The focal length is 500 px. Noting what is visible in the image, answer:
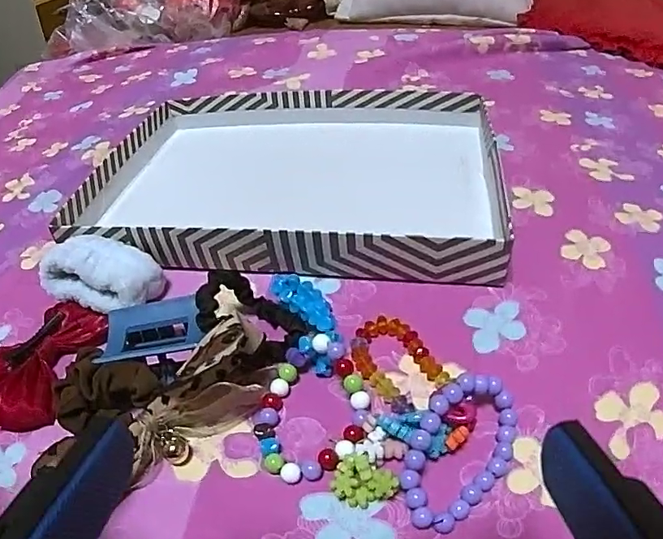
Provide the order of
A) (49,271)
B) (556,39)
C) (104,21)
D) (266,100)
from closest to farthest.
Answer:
1. (49,271)
2. (266,100)
3. (556,39)
4. (104,21)

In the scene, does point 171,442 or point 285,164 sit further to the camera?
point 285,164

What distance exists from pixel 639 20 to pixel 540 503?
0.80 metres

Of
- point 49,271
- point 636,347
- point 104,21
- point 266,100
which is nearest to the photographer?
point 636,347

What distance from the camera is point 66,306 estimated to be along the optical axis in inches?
11.71

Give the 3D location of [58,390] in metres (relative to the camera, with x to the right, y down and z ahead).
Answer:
(-0.156, 0.069, 0.247)

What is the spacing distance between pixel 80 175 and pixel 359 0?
72.5cm

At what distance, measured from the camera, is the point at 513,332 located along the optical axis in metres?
0.27

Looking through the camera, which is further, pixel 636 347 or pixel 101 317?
pixel 101 317

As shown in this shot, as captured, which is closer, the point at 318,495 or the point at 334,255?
the point at 318,495

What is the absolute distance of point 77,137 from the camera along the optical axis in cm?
56.3

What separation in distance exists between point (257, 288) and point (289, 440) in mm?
114

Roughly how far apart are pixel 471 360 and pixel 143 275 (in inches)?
8.03

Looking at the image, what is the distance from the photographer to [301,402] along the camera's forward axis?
25.0 cm

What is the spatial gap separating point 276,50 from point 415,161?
0.41m

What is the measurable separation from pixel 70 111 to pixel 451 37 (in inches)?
22.69

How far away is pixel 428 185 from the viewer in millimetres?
386

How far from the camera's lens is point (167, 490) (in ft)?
0.71

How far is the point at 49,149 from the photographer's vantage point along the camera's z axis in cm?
54.7

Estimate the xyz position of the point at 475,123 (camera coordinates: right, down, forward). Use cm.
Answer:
(13.8, -14.0, 44.9)

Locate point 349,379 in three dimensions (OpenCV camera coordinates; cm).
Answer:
(0.9, 5.4, 23.9)

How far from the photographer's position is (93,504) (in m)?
0.08

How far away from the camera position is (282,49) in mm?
706
